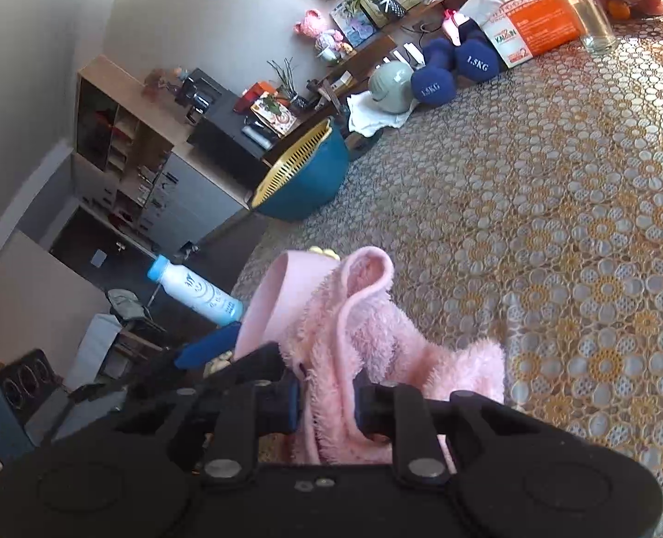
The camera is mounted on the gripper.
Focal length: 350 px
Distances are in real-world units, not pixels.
the spot at pixel <336, 146>–the spot at pixel <131, 118> distance	3.12 metres
camera depth of the spot at pixel <102, 136>	2.98 metres
camera range to the spot at pixel <336, 146>	0.50 metres
the spot at pixel <222, 132> depth estimate	2.36 metres
depth at the spot at pixel <131, 118>	2.65 metres
the spot at pixel <318, 324> range from camera	0.12 metres
the spot at pixel <421, 243> distance from viewpoint	0.30 metres
